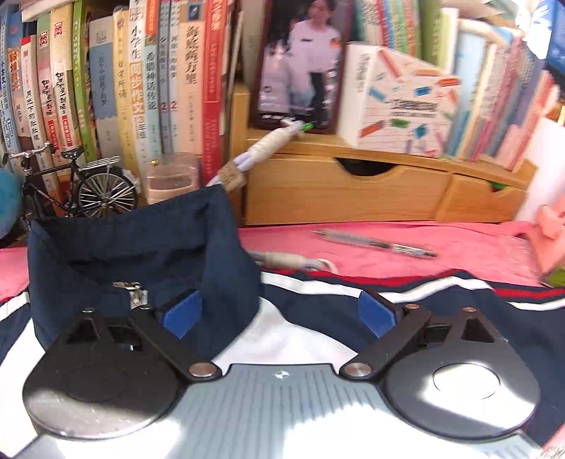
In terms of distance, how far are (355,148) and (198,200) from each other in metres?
0.167

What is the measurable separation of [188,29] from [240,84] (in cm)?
7.7

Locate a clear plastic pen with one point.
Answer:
(374, 243)

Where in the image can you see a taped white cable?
[289, 261]

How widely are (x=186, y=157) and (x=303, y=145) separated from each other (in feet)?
0.368

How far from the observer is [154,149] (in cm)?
23.9

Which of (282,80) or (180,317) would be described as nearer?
(180,317)

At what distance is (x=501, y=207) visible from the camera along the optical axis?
331mm

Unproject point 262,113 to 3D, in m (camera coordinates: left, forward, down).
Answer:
(0.018, 0.234, -0.109)

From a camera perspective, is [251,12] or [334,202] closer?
[251,12]

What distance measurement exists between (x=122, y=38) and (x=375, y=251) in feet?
1.051

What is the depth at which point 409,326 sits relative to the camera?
7.8cm

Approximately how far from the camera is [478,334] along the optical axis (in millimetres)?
71

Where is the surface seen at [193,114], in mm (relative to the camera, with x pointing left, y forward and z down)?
(86, 231, -111)

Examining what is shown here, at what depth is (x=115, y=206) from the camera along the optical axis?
24.1 centimetres

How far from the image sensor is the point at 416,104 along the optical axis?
0.243 metres

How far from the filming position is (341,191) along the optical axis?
283mm

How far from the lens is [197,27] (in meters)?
0.178

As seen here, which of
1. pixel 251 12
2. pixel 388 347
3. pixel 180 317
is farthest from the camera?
pixel 251 12
